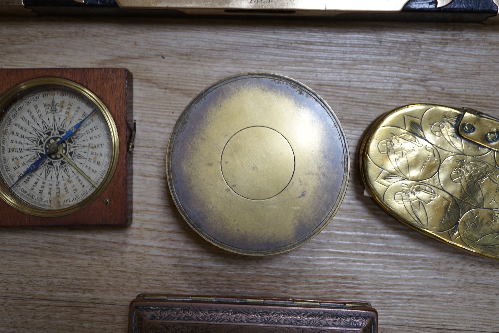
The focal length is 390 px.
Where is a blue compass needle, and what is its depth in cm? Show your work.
Position in the image: (48, 152)
Endpoints: (8, 188), (94, 110)
Span in pixels = sqrt((94 - 8)**2 + (188 - 110)**2) = 116 px
True span ~ 5.2 cm
Distance = focal length * true span / span in pixels = 390 * 5.2 / 116 = 17.5 cm
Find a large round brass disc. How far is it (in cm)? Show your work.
Position in the image: (258, 164)
Endpoints: (166, 167), (348, 160)
Span in pixels = sqrt((348 - 166)**2 + (167 - 160)**2) = 182 px
True span ~ 7.8 cm
Distance = focal length * true span / span in pixels = 390 * 7.8 / 182 = 16.7 cm
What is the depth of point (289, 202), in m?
0.17
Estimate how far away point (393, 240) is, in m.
0.18
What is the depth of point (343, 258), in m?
0.18
